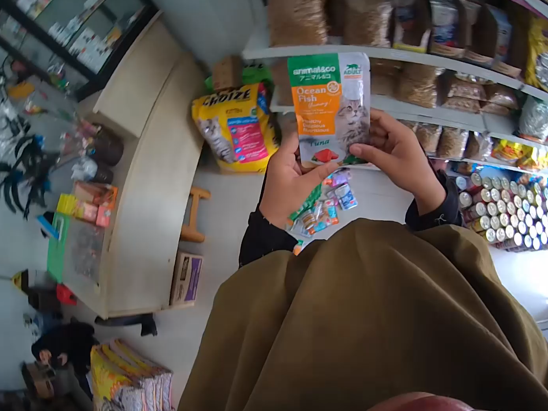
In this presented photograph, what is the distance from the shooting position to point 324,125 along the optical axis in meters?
0.280

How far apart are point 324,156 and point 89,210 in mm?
927

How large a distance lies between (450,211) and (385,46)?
0.476 meters

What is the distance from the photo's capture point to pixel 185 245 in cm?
129.6

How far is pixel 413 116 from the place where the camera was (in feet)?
2.316

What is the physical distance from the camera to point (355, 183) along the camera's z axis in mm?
1311

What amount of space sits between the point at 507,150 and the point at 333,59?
3.621ft

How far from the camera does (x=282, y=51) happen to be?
58.0 cm

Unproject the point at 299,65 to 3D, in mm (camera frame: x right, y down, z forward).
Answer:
(27, -160, 244)

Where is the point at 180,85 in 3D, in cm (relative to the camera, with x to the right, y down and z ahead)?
(-49.0, -60.9, 107.7)

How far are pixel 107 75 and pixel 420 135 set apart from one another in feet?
4.133

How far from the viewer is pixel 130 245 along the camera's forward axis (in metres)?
0.939

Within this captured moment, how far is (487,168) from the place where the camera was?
94.2 centimetres

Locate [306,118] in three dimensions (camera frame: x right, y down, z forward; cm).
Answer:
(3.8, -10.5, 27.9)

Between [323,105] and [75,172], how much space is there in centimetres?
97.3

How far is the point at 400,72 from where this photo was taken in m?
0.725

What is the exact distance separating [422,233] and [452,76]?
70.0 cm

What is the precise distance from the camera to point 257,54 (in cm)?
60.4
